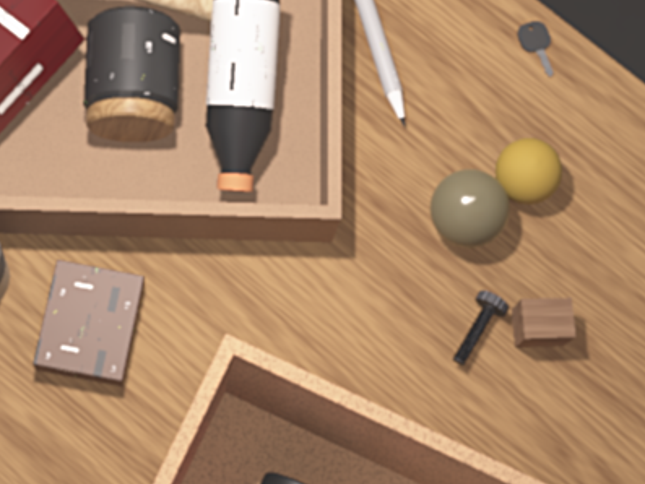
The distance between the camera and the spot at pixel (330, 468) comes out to 1.27m.
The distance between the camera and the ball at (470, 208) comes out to 1.27m.
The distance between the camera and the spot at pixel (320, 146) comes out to 1.33m.
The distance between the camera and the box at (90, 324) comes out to 1.25m.
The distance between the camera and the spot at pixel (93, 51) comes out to 1.28m.
